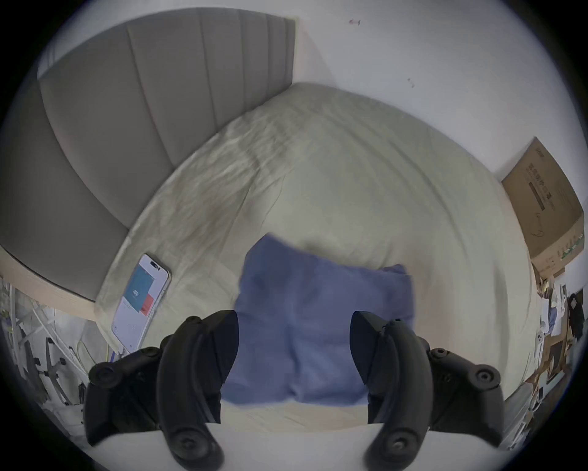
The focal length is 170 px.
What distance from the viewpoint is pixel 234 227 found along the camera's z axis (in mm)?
258

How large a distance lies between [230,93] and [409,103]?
0.857 metres

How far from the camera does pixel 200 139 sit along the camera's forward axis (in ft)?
1.139

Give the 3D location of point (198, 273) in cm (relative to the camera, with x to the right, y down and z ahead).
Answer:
(-13.7, 5.2, 22.2)

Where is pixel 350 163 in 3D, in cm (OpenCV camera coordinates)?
(12.3, -15.8, 34.8)

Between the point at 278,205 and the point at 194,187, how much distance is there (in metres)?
0.171

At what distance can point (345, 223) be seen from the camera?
0.911 feet

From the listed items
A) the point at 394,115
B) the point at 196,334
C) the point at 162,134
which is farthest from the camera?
the point at 394,115

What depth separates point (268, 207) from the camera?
0.280m

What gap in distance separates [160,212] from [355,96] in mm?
899

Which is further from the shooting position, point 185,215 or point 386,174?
point 386,174

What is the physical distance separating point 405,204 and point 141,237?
0.514 m

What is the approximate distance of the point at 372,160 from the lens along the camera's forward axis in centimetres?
36.3

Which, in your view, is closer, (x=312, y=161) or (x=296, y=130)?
(x=312, y=161)

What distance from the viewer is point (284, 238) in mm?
258

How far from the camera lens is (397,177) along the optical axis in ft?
1.135

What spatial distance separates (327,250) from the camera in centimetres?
25.5

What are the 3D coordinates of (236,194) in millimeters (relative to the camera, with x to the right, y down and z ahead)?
(-101, -73, 288)

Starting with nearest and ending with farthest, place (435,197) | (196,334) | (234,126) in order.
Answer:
(196,334)
(435,197)
(234,126)

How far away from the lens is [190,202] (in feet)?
0.903

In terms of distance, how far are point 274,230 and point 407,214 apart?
0.856ft

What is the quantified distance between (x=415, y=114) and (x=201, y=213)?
1.064 m

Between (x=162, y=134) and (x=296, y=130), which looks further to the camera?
(x=296, y=130)
